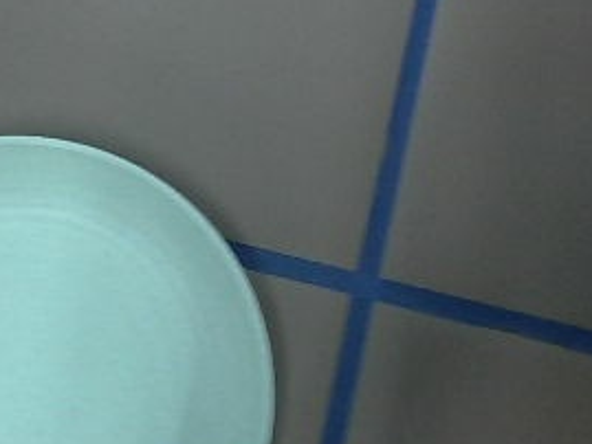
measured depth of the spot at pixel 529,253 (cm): 43.6
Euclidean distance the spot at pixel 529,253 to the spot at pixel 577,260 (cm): 2.1
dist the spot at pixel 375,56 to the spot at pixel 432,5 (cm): 3.6
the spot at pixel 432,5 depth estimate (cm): 44.8
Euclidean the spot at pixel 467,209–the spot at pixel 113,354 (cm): 15.9
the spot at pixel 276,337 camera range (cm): 41.7
